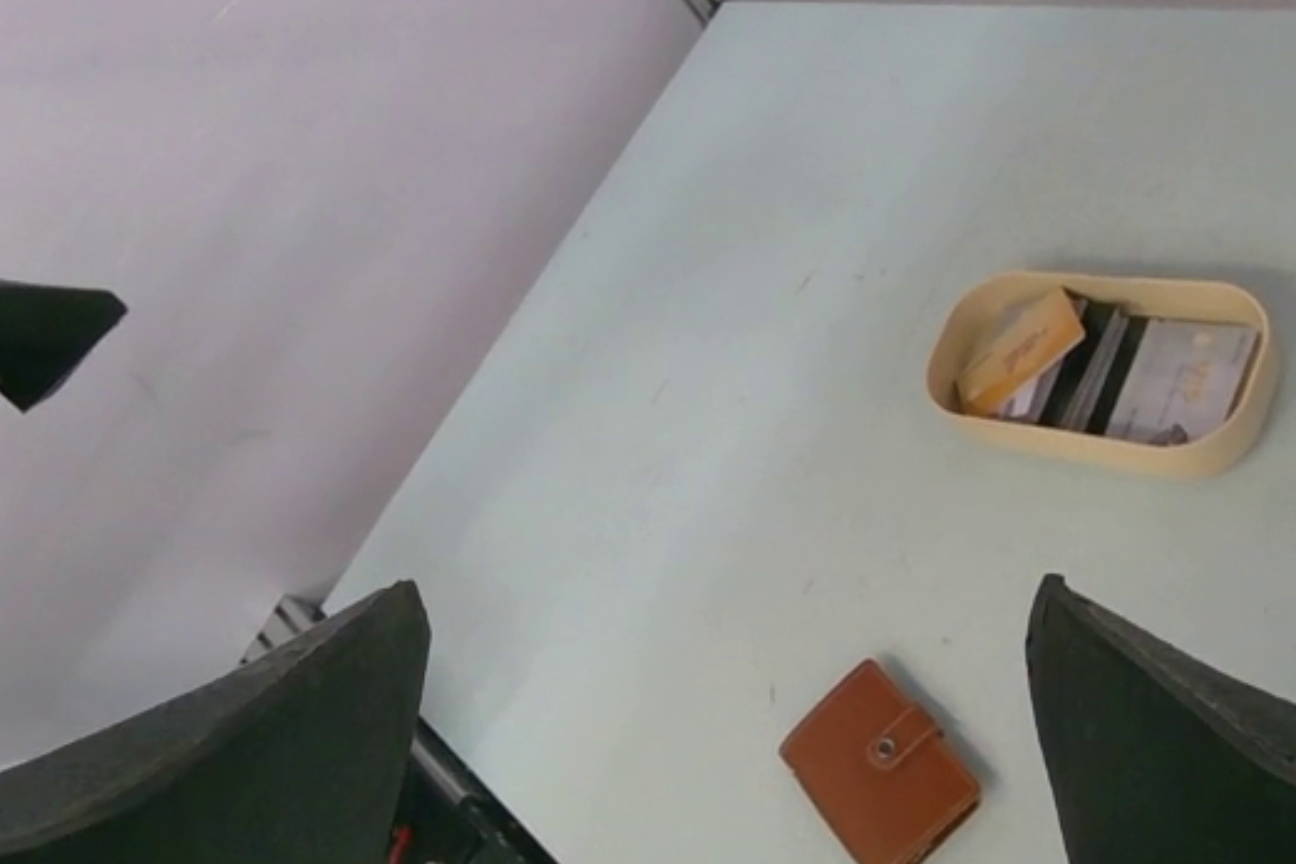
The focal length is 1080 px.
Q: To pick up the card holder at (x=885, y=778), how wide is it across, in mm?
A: 80 mm.
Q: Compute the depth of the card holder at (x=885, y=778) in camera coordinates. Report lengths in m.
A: 0.571 m.
